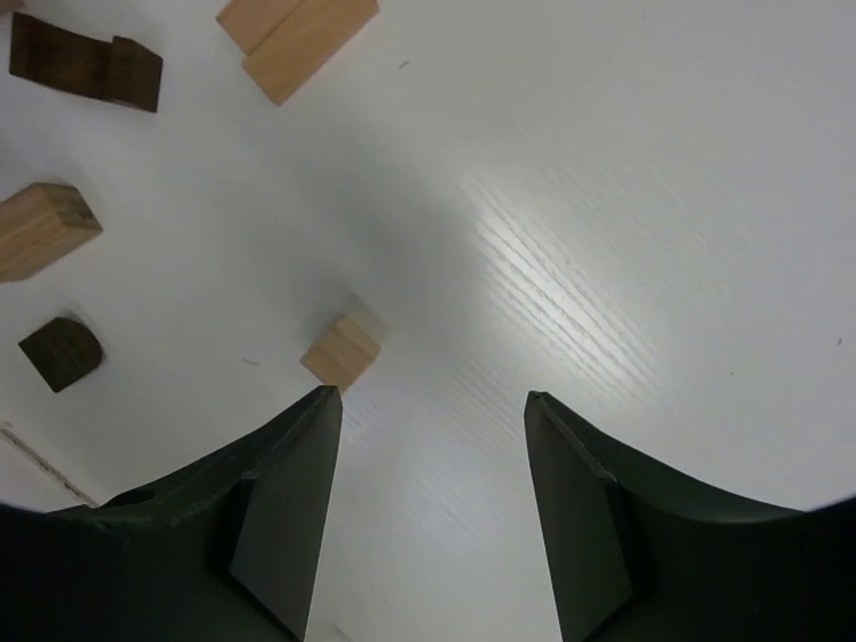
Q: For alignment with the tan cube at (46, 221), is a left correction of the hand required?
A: Yes.
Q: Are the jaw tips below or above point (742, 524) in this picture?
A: Above.
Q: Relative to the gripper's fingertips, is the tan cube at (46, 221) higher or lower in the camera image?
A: Higher.
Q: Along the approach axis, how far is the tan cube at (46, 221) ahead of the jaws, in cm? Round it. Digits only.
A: 14
